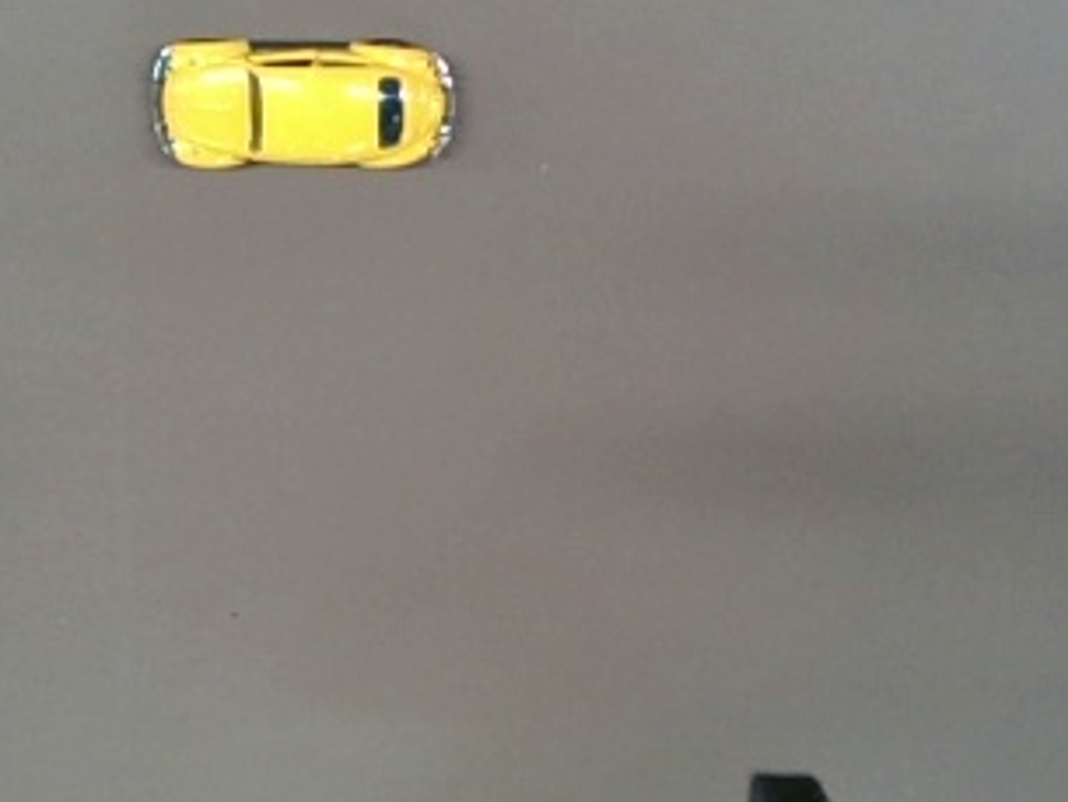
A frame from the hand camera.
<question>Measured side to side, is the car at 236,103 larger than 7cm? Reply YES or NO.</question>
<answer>NO</answer>
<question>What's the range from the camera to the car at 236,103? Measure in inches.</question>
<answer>19.3in</answer>
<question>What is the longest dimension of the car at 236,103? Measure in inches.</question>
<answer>4.4in</answer>
